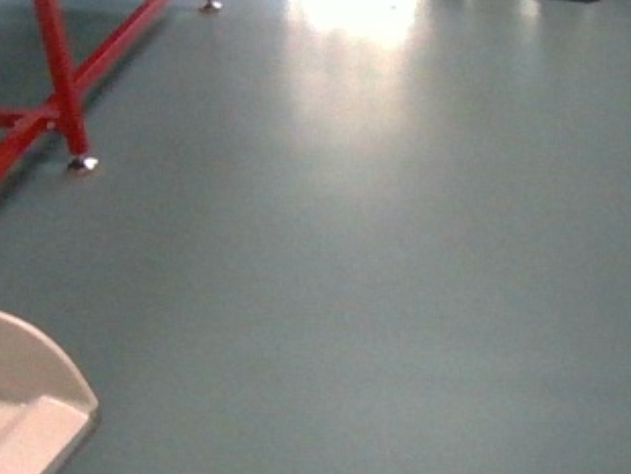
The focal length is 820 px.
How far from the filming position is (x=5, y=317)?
0.989ft

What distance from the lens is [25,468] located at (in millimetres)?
269

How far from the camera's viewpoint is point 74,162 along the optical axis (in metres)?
2.443

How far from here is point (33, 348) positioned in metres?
0.302
